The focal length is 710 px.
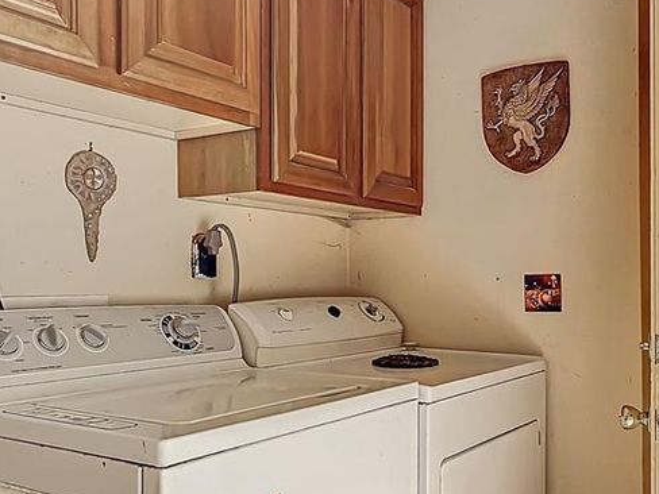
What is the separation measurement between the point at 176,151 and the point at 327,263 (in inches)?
28.0

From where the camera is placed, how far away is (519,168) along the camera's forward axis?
2127 millimetres

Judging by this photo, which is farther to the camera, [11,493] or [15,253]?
[15,253]

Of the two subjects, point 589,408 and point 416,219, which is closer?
point 589,408

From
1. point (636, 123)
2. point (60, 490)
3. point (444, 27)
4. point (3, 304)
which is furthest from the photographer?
point (444, 27)

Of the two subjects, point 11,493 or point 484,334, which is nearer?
point 11,493

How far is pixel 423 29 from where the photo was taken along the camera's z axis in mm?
2361

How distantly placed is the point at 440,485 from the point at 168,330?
749mm

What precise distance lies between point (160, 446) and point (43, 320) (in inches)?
25.9

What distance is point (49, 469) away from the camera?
1.17 m

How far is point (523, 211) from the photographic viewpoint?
2.12 metres

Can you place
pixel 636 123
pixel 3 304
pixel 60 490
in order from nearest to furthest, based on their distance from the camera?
pixel 60 490 < pixel 3 304 < pixel 636 123

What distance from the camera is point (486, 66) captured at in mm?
2209

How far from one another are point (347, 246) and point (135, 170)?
0.88 metres

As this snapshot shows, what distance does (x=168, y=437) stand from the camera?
41.2 inches

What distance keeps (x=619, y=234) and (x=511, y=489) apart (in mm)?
772

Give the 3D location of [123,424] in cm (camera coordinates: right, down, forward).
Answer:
(-32, 28, 117)

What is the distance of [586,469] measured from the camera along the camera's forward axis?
1981 millimetres

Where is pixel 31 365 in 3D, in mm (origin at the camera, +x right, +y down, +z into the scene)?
(-579, 235, 1467)

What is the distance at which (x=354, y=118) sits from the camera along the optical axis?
2.04 meters

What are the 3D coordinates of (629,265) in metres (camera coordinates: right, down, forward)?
(0.85, 0.05, 1.91)

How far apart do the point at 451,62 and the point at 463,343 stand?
91 cm

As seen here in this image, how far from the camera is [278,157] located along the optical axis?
5.89 feet
